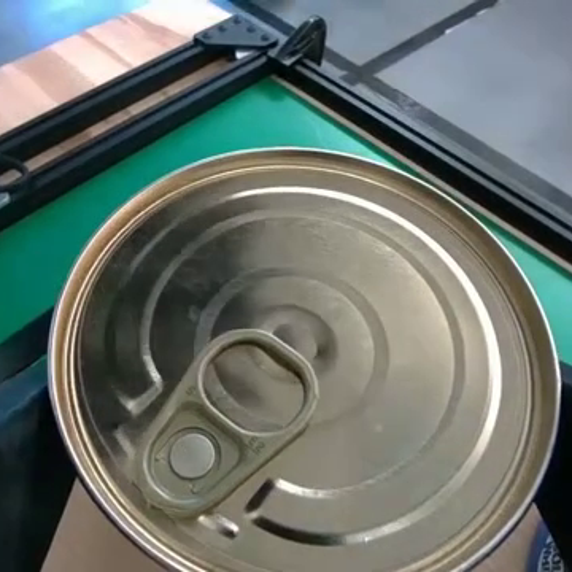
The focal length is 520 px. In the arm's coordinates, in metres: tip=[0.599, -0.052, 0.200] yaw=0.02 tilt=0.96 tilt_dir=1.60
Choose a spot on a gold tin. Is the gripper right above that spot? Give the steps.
Gold tin: at (299, 358)
Spot straight below the gripper: (305, 374)
Gap right in the picture ≈ -0.002 m
Gap up in the picture ≈ -0.007 m, ignoring height (the point only appears above the landing spot because of the viewpoint)
Picture right, in the arm's axes = (cos(yaw), sin(yaw)) = (cos(0.02), sin(0.02)) = (1.000, 0.020)
Picture up, in the arm's axes = (-sin(yaw), cos(yaw)) = (-0.020, 1.000)
Move = gap right × picture right + gap up × picture up = -0.002 × (1.000, 0.020) + (-0.007) × (-0.020, 1.000) = (-0.002, -0.007) m
Goal = tip + move = (0.599, -0.052) + (-0.002, -0.007) = (0.597, -0.059) m
Length of the move = √((-0.002)² + (-0.007)²) = 0.007 m
Lined up (within 0.02 m)? 0.007 < 0.02, so yes
